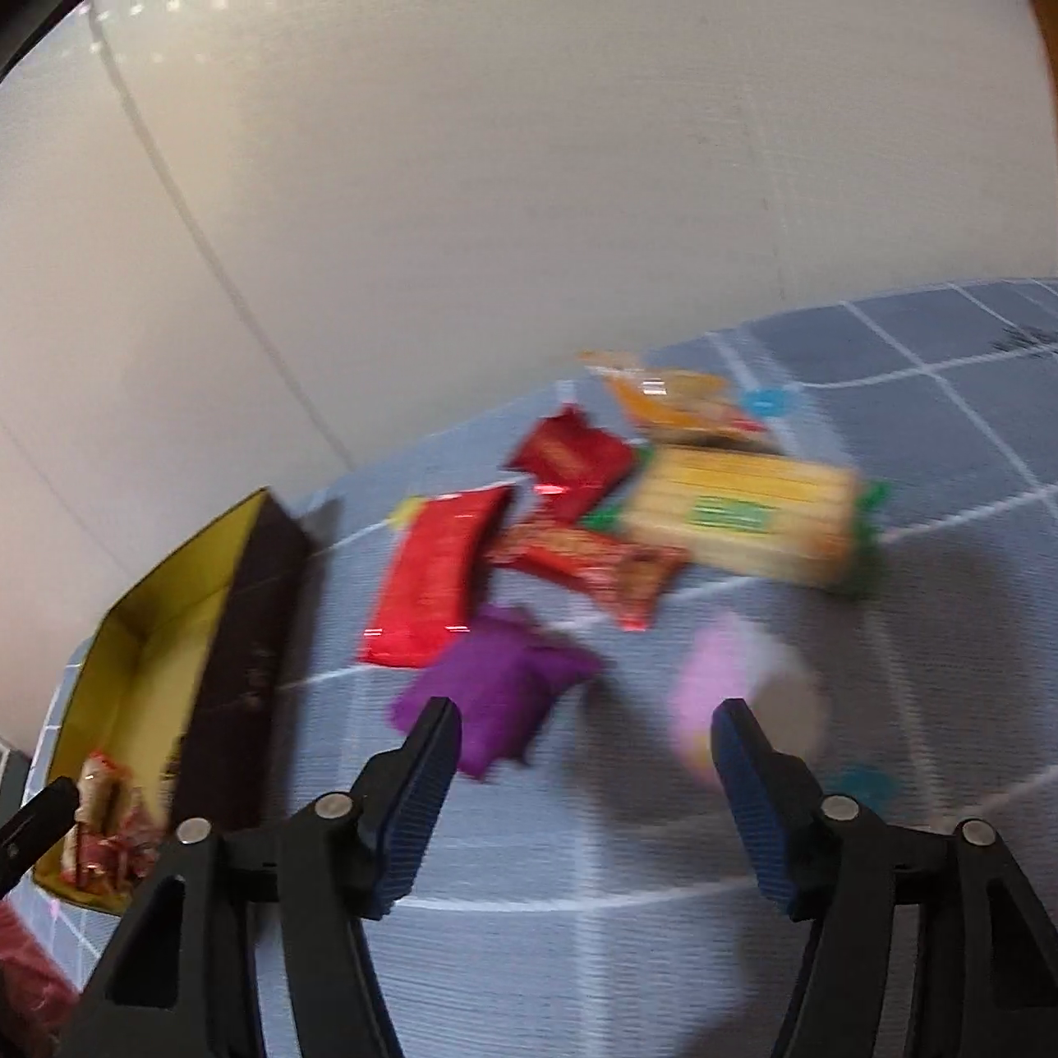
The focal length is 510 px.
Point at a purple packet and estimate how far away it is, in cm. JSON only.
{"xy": [503, 673], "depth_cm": 15.9}
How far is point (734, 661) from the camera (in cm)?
16.1
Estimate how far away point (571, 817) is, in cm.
14.5
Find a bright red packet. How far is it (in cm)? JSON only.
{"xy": [421, 614], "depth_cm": 20.8}
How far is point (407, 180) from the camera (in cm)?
24.5
